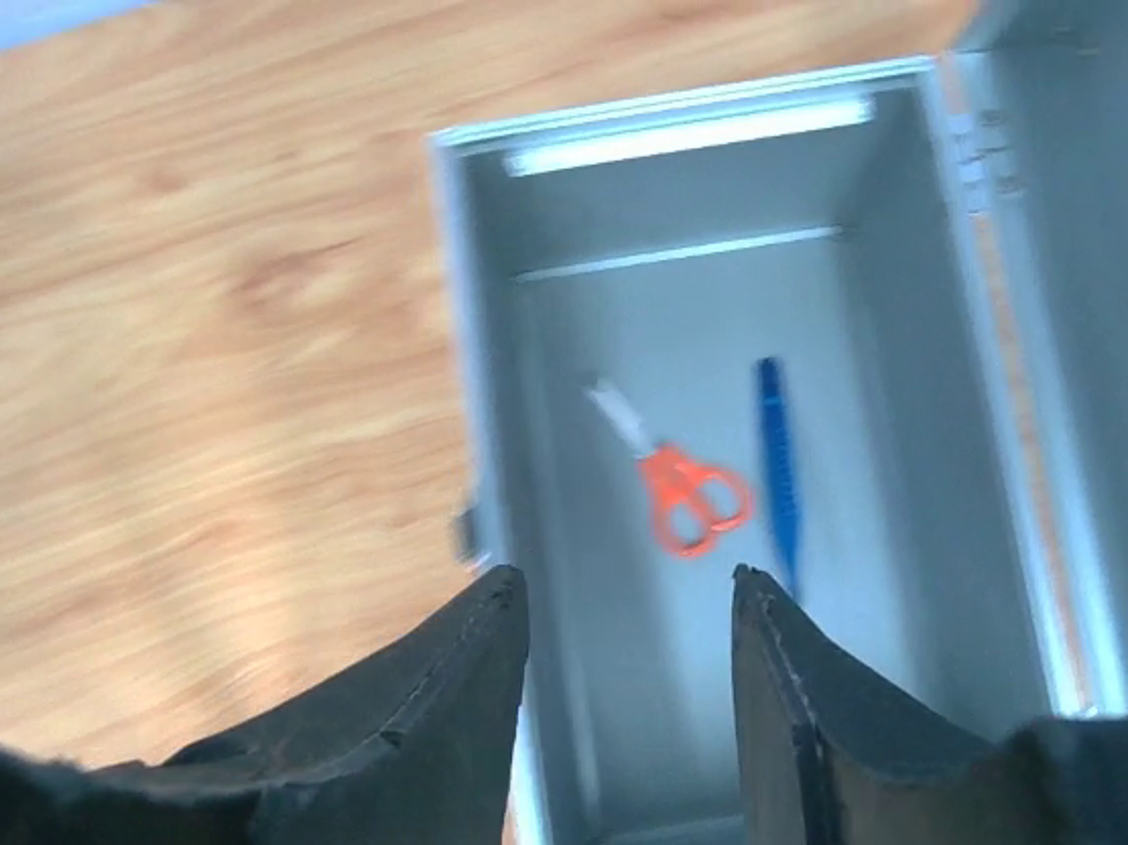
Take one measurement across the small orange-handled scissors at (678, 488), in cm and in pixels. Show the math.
Physical size ~ 7.0 cm
Edges: (604, 415), (721, 531)
Size in the image = sqrt((721 - 604)**2 + (531 - 415)**2) = 165 px
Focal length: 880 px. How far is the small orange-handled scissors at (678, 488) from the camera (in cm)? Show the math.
Depth = focal length * physical size / size in the image = 880 * 7.0 / 165 = 37.3 cm
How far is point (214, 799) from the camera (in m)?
0.048
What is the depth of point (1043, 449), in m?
0.252
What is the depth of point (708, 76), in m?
0.399
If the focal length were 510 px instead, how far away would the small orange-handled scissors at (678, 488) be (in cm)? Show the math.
Depth = focal length * physical size / size in the image = 510 * 7.0 / 165 = 21.6 cm
